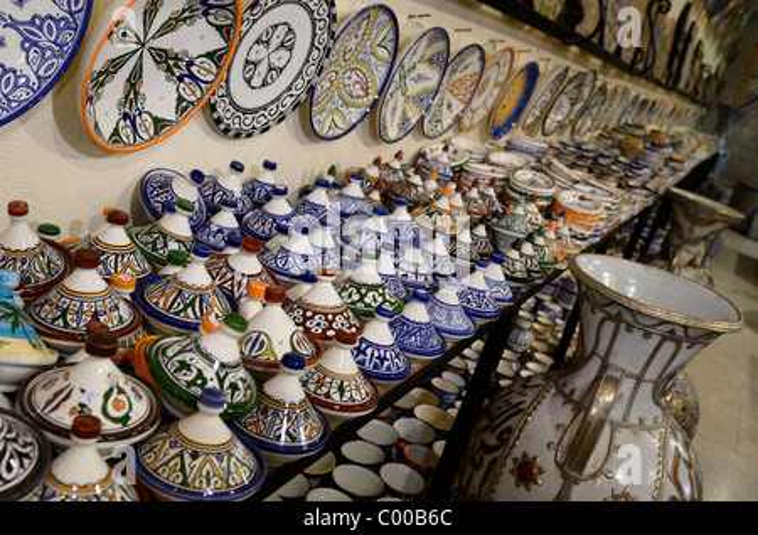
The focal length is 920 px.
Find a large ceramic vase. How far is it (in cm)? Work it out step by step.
Location: (603, 396)
Edges: (512, 500), (698, 285)
Size in the image = sqrt((698 - 512)^2 + (500 - 285)^2) = 284 px
Real size: about 49.9 cm
Depth = focal length * real size / size in the image = 920 * 49.9 / 284 = 161.6 cm
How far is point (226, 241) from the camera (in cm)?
136.5
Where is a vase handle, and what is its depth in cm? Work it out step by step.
Location: (592, 424)
Edges: (571, 471), (613, 376)
Size in the image = sqrt((613 - 571)^2 + (471 - 376)^2) = 104 px
Real size: about 18.3 cm
Depth = focal length * real size / size in the image = 920 * 18.3 / 104 = 161.9 cm
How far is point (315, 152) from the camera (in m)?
1.81
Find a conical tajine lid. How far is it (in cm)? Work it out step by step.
Location: (91, 399)
Edges: (19, 391), (160, 406)
Size in the image = sqrt((160 - 19)^2 + (406 - 391)^2) = 142 px
Real size: about 15.8 cm
Depth = focal length * real size / size in the image = 920 * 15.8 / 142 = 102.4 cm
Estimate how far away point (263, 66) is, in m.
1.53
